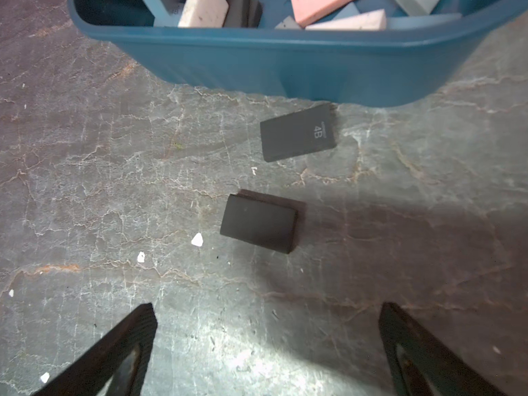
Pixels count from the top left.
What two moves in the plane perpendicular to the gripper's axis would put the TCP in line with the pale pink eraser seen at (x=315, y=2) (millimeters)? Right by 30 mm, then up by 122 mm
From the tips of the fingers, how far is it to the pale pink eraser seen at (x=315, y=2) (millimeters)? Approximately 175 mm
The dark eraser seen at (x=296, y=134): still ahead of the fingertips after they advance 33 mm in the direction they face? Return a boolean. True
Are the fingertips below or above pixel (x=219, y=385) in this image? Above
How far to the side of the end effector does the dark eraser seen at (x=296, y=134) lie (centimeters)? Right by 1.7 cm
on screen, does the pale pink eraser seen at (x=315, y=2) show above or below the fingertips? Above
